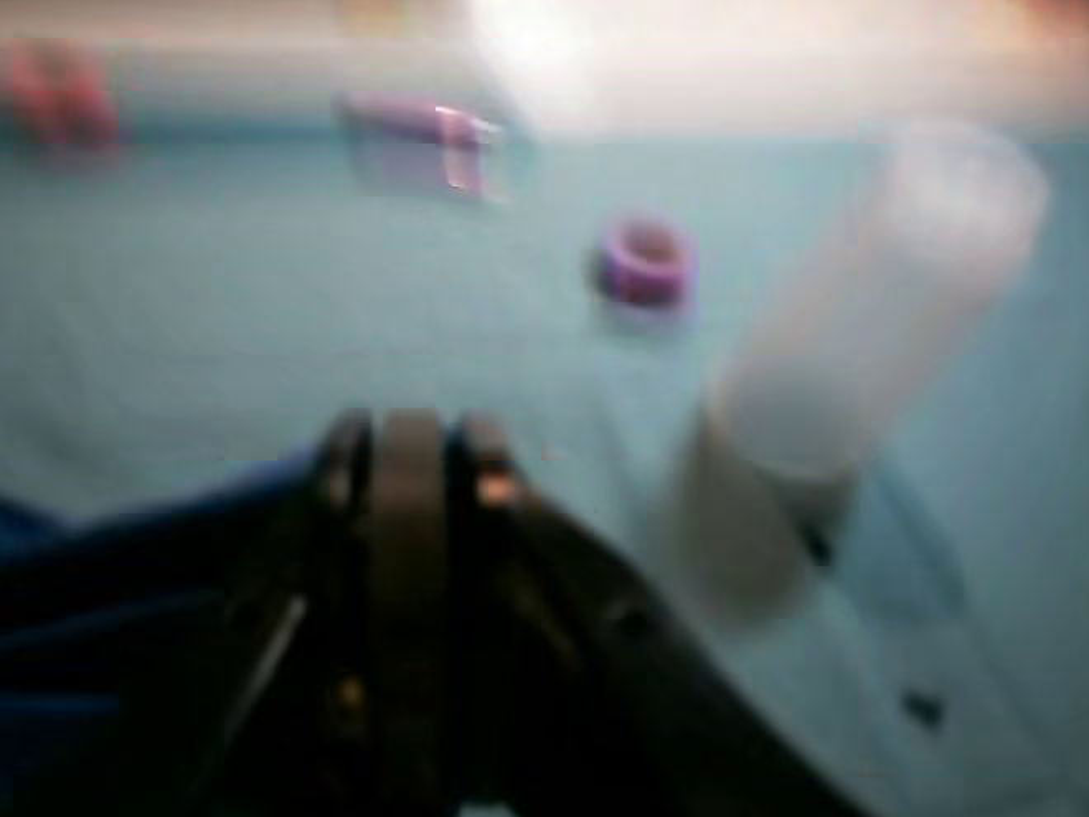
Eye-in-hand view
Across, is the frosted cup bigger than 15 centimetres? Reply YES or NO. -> NO
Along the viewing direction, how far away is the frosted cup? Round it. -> about 32 centimetres
